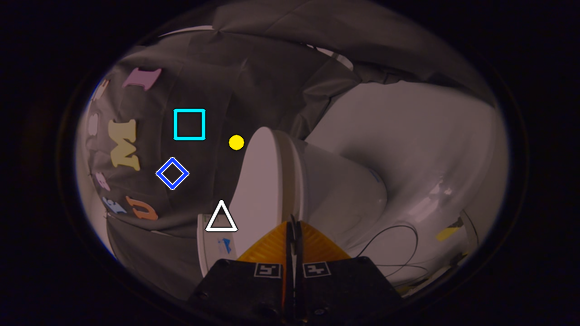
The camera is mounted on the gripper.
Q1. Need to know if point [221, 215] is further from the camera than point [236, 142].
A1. No.

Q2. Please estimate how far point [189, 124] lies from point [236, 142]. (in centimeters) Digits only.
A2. 31.7

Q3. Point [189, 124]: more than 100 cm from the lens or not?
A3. No.

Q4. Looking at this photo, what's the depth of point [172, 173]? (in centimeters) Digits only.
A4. 64.0

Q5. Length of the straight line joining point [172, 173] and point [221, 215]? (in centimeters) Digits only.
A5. 46.8

